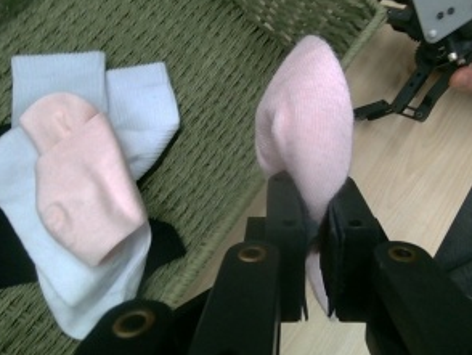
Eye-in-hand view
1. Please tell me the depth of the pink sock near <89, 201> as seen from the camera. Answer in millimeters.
229 millimeters
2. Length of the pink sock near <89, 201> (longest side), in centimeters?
11.9 centimeters
